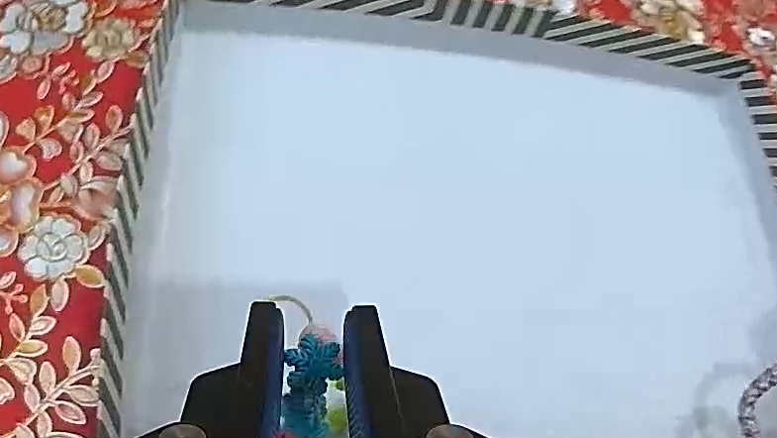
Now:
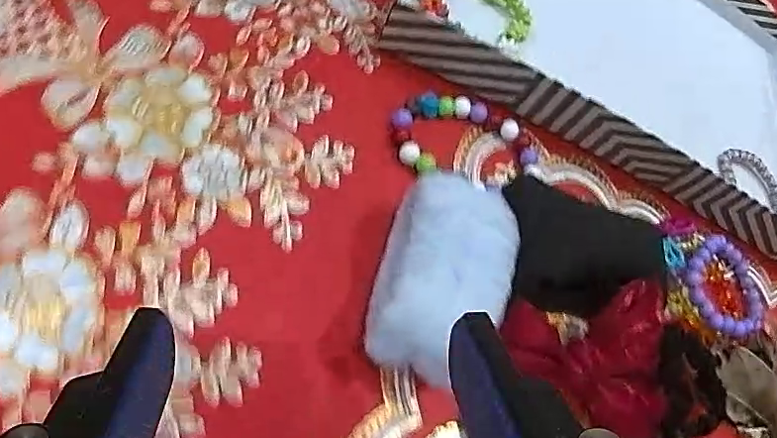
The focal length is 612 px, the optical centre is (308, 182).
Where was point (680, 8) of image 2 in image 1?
[589, 115]
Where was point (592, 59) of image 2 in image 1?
[472, 347]
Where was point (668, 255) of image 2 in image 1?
out of view
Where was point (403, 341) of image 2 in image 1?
out of view
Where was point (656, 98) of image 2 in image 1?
[586, 344]
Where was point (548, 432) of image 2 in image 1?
on the gripper
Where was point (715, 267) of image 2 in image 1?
out of view
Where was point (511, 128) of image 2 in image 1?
out of view
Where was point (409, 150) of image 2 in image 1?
out of view
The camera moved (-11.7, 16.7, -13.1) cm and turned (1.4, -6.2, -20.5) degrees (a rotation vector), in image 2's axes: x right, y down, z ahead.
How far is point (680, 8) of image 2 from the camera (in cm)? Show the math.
In image 1: (589, 115)
Lens distortion: too large to triangulate
Depth ≈ 40.2 cm
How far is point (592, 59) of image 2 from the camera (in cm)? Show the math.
In image 1: (472, 347)
Lens distortion: too large to triangulate
Depth ≈ 34.6 cm
